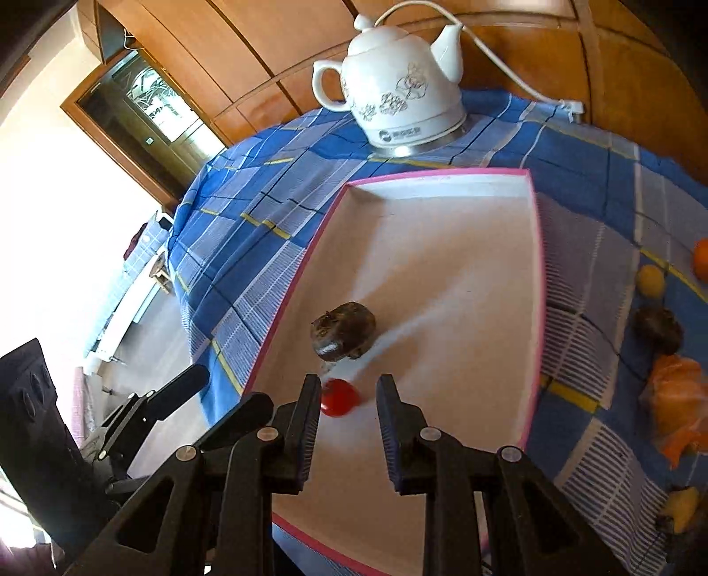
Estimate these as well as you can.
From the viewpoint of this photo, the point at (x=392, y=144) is 30.2 cm away.
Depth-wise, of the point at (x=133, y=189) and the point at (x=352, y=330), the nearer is the point at (x=352, y=330).
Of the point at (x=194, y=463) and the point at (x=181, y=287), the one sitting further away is the point at (x=181, y=287).
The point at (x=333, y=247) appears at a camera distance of 25.8 cm.
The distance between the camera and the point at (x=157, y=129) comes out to 254.1 cm.
